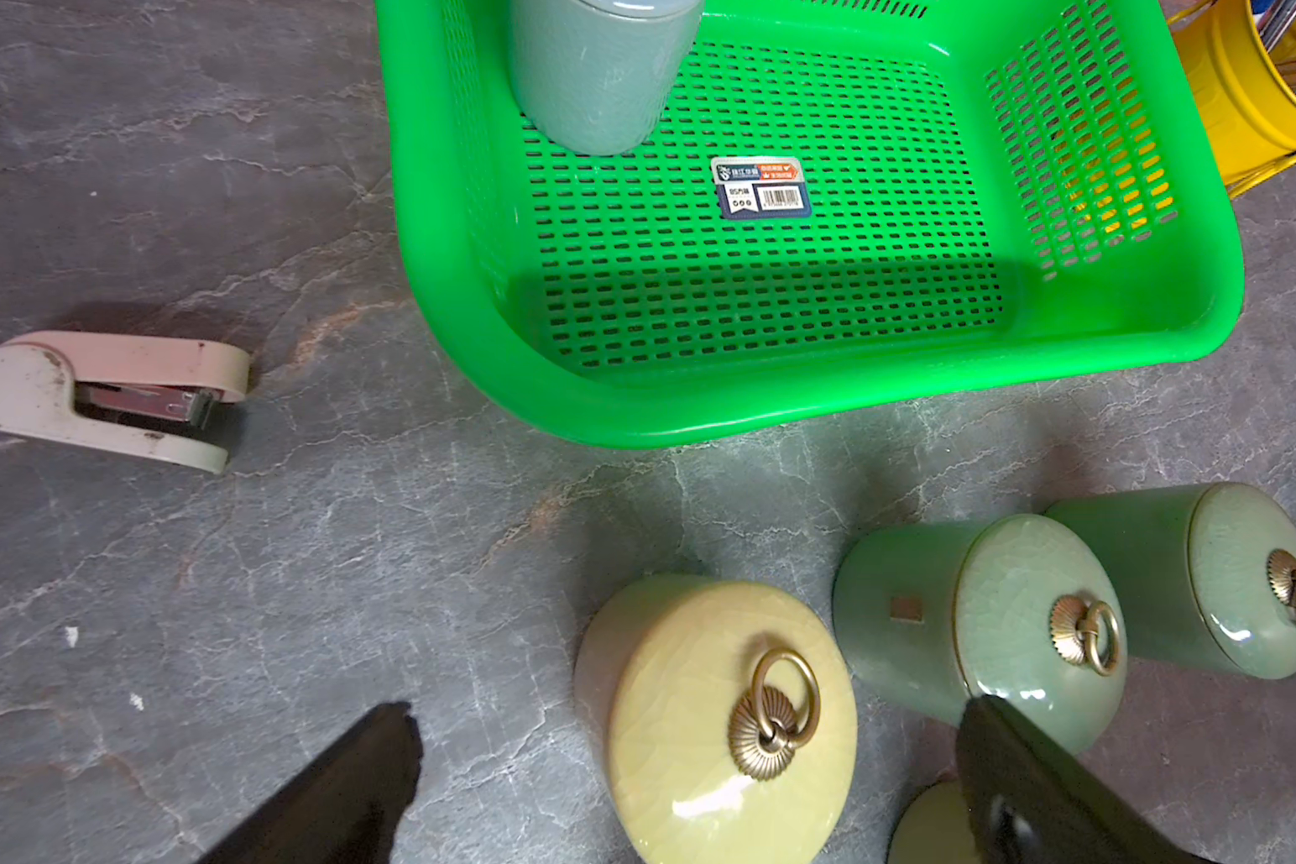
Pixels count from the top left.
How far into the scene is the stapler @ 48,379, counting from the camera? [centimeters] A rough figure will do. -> 18
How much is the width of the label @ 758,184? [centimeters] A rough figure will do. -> 3
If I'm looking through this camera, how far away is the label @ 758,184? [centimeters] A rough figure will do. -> 31
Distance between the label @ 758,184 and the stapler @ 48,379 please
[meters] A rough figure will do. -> 0.29
